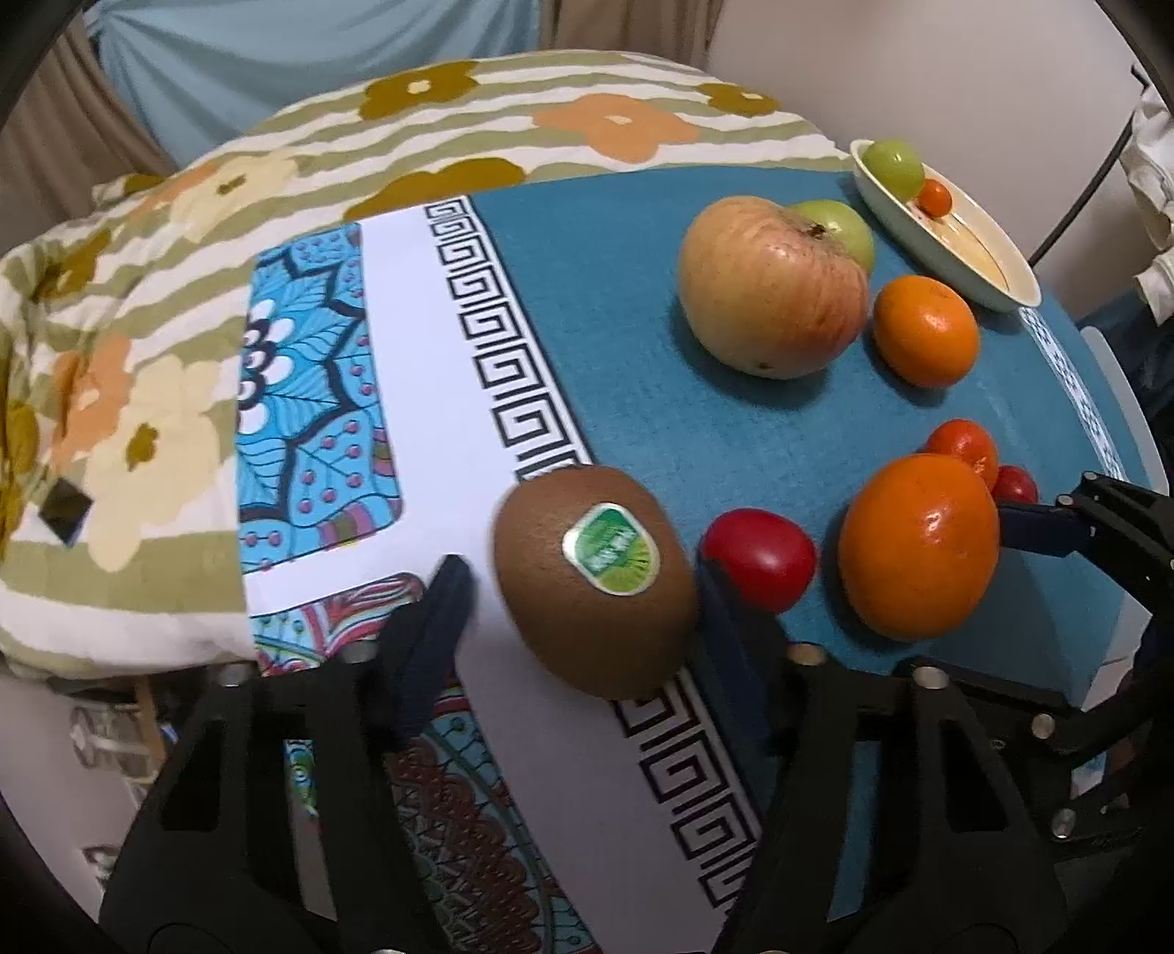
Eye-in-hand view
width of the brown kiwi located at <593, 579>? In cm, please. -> Approximately 4.4 cm.
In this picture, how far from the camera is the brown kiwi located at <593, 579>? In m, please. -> Approximately 0.098 m.
